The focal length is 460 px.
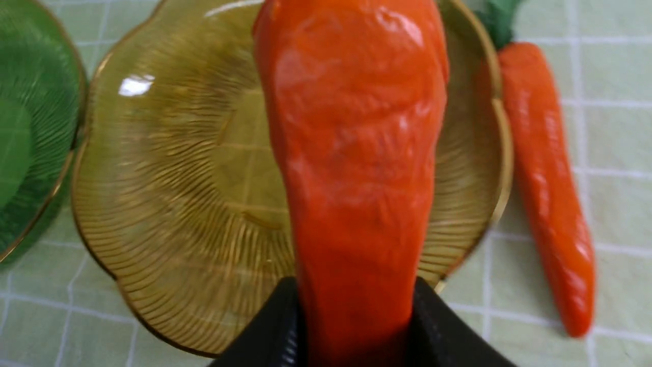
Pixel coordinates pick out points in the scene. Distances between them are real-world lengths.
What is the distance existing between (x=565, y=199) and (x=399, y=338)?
0.166 m

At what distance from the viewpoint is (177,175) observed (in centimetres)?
28.7

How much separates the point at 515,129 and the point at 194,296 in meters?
0.187

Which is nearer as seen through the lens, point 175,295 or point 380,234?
point 380,234

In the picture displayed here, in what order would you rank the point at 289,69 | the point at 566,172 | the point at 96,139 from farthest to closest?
the point at 96,139 > the point at 566,172 > the point at 289,69

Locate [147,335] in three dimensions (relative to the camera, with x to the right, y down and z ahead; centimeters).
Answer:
(-10.6, 8.1, 26.1)

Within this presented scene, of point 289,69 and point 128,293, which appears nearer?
point 289,69

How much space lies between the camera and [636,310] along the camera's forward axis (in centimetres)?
22.2

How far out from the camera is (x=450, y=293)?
0.241m

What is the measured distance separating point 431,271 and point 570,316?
0.228ft

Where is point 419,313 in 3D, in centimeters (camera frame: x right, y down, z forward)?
(1.7, 2.5, 9.4)

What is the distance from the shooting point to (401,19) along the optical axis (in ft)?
0.241

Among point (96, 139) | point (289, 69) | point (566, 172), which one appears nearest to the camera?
point (289, 69)

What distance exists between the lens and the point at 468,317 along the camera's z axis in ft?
0.772

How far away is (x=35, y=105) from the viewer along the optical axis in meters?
0.342

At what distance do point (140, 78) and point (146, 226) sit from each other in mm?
93

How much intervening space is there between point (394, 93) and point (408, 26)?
0.011 metres

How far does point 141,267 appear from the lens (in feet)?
0.820

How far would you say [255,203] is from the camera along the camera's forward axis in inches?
10.88

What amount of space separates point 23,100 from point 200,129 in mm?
158

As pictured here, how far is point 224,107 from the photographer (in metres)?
0.301

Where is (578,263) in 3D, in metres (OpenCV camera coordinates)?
(0.113, 0.034, 0.217)

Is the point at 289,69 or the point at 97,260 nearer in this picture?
the point at 289,69
